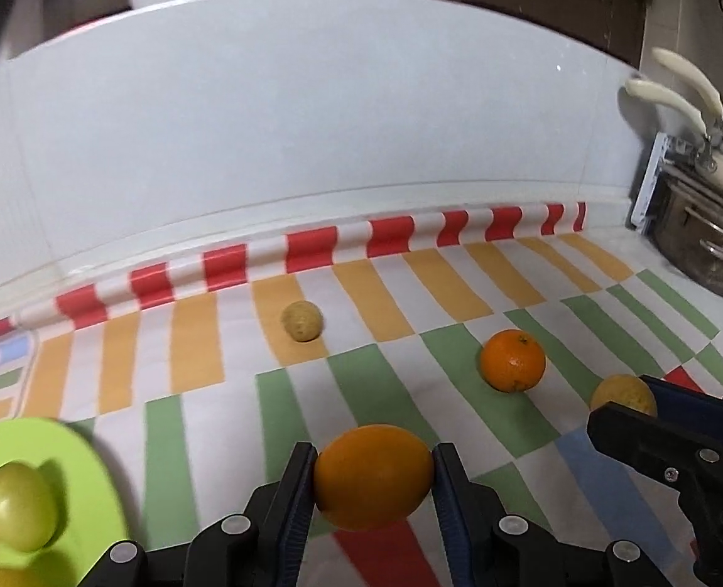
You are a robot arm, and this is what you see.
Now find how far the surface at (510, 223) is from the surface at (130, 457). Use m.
0.408 m.
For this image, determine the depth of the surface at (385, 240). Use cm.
35.8 cm.
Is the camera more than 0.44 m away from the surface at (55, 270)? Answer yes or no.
No.
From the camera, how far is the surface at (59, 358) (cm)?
24.9 cm.
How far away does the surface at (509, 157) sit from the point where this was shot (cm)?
38.2 cm.
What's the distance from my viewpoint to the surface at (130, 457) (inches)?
7.2 in.
